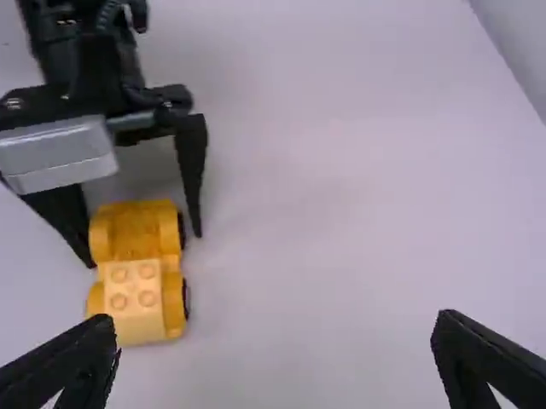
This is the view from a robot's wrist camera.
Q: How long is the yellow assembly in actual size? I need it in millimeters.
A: Approximately 91 millimeters.
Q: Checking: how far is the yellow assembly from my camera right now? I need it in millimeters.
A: Approximately 193 millimeters.
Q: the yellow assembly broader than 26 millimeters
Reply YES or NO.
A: YES.
